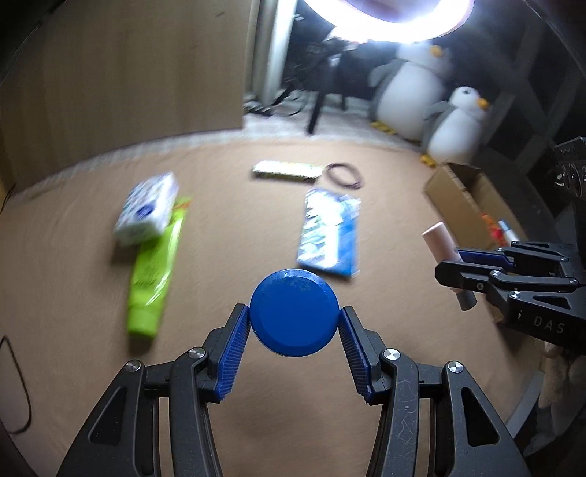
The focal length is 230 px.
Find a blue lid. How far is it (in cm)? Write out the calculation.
Pixel: (293, 307)
Edge pixels: (249, 312), (338, 312)
Size in the image = 338 - 249 = 89 px
Actual size ≈ 4.8 cm
Distance from the camera = focal length · actual size / size in the image = 230 · 4.8 / 89 = 12.4 cm
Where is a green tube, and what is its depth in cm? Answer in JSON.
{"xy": [153, 267], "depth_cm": 17.7}
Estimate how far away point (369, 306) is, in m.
0.210
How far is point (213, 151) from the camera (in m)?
0.293
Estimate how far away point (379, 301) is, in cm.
21.5
